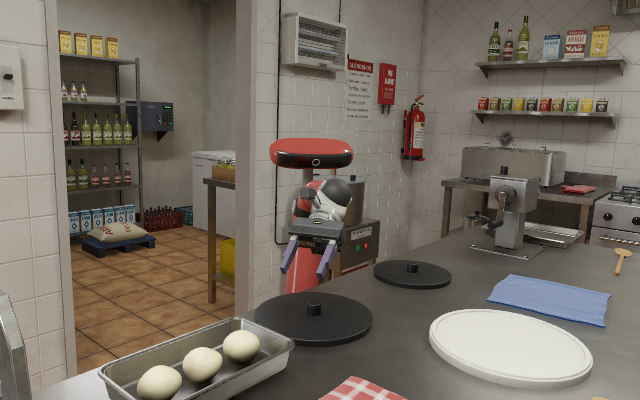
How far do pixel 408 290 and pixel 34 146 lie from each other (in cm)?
151.4

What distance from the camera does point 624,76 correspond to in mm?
2987

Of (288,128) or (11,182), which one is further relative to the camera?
(288,128)

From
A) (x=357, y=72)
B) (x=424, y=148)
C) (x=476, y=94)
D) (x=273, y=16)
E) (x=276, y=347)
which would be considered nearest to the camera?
(x=276, y=347)

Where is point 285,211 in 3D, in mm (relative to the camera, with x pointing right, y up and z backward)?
(-210, -70, -2905)

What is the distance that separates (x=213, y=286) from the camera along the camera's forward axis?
319.1 centimetres

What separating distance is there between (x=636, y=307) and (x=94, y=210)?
4.467 metres

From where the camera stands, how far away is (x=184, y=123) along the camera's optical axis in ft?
18.233

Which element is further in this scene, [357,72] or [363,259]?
[357,72]

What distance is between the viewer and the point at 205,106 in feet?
18.851

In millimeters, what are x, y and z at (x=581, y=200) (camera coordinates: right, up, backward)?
(1440, -3, -2632)

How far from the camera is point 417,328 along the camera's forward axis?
2.972ft

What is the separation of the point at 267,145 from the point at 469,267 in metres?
1.659

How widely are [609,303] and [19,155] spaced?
1933mm

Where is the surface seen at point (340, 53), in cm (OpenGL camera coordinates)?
(12.8, 91.4, -298.1)

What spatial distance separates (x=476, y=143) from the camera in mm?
3644

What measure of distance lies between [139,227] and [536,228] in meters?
3.596

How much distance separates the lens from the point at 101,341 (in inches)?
103.77

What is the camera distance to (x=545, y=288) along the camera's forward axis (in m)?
1.141

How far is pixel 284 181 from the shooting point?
2.861 meters

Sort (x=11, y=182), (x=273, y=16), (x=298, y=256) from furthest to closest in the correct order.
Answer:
(x=273, y=16) > (x=11, y=182) > (x=298, y=256)

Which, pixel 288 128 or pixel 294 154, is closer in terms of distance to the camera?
pixel 294 154

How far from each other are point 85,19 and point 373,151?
3.144 meters
